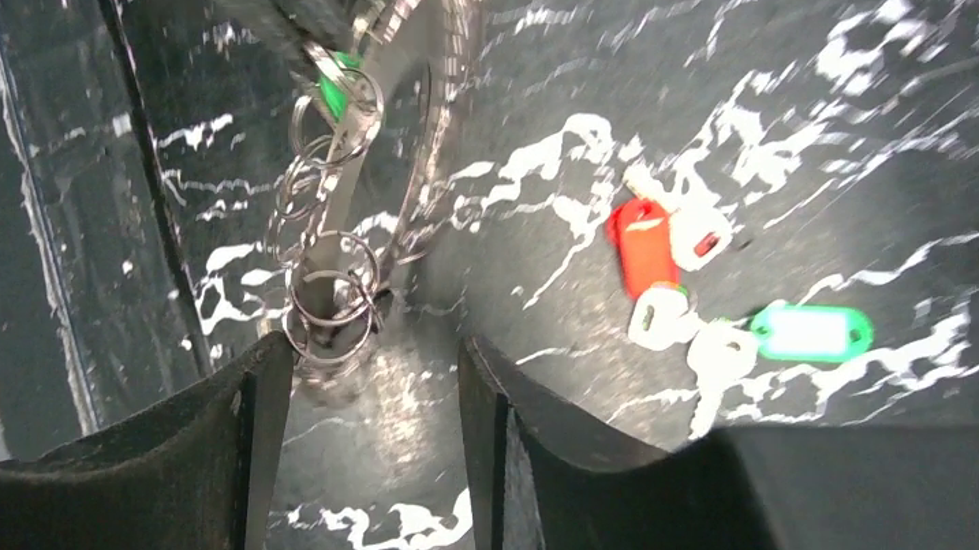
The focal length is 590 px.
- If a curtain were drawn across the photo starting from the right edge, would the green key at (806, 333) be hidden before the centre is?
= yes
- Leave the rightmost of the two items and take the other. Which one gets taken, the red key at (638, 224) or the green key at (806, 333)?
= the red key
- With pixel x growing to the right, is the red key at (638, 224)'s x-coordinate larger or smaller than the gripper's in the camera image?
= larger
